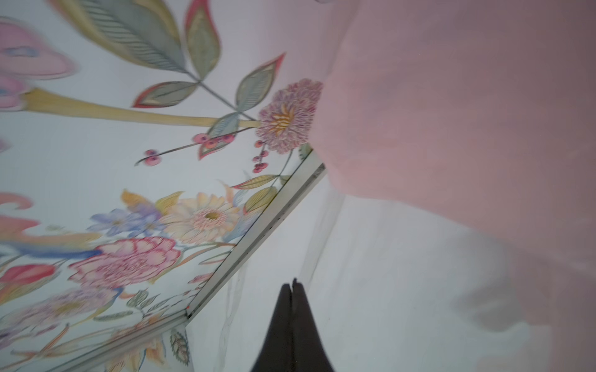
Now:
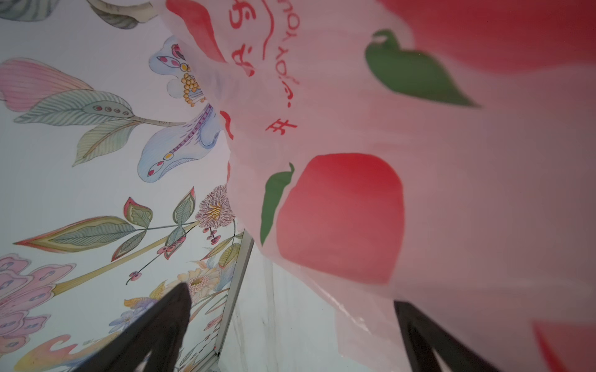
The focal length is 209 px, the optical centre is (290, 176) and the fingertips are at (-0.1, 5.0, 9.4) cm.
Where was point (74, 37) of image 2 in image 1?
out of view
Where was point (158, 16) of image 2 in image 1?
out of view
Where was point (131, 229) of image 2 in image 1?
[181, 63]
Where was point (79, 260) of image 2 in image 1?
[86, 63]
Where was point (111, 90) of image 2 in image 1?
out of view
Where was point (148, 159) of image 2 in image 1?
out of view
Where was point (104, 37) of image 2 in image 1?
out of view
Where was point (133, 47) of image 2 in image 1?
out of view
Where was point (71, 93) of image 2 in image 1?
out of view
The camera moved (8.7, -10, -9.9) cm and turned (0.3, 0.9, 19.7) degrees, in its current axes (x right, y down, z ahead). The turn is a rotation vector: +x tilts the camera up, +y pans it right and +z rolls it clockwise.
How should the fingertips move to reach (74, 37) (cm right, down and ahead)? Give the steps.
In image 1: out of view, so can't triangulate
Depth by eye ≈ 12.9 cm
Right of the camera ≈ -13.4 cm
Down from the camera ≈ -8.1 cm
Offset = (right, down, depth) - fingertips = (-13.4, -8.1, 12.9) - (-0.1, 5.0, 9.4) = (-13.3, -13.1, 3.5) cm
Is that point where the fingertips would close? no
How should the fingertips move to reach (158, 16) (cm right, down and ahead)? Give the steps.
In image 1: out of view, so can't triangulate
Depth by eye ≈ 15.2 cm
Right of the camera ≈ -9.6 cm
Down from the camera ≈ -10.9 cm
Offset = (right, down, depth) - fingertips = (-9.6, -10.9, 15.2) - (-0.1, 5.0, 9.4) = (-9.5, -15.9, 5.8) cm
Is that point where the fingertips would close? no
